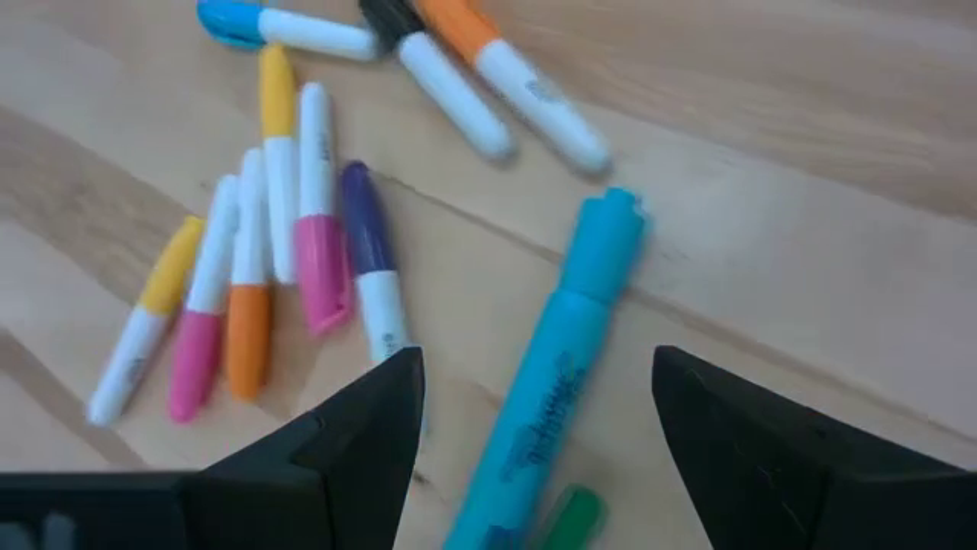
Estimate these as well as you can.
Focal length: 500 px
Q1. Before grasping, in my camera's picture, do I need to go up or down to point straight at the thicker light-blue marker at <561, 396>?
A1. down

